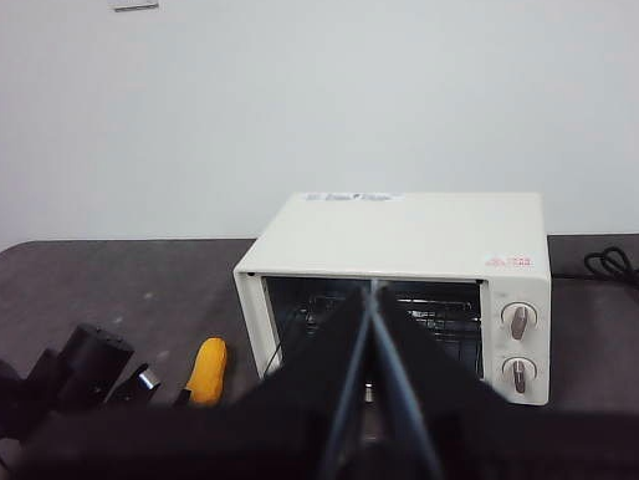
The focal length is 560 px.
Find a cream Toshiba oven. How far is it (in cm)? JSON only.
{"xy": [460, 259], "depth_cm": 62.1}
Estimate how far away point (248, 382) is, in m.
0.758
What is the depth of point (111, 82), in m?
1.040
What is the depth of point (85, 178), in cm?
113.5
